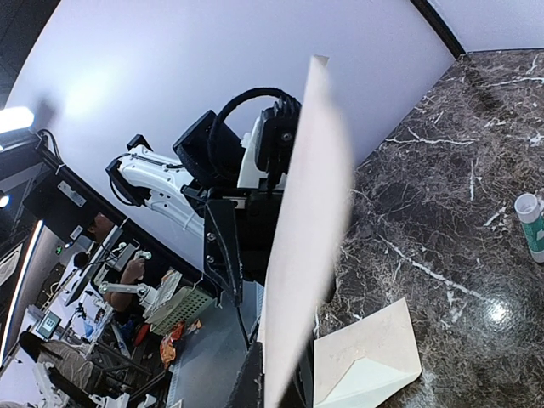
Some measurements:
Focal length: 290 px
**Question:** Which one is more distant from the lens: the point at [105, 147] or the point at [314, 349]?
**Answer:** the point at [105, 147]

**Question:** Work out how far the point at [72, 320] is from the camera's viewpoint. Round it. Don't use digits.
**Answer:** two hundred seventy-two centimetres

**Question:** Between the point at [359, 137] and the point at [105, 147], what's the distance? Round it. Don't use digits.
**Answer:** sixty-seven centimetres

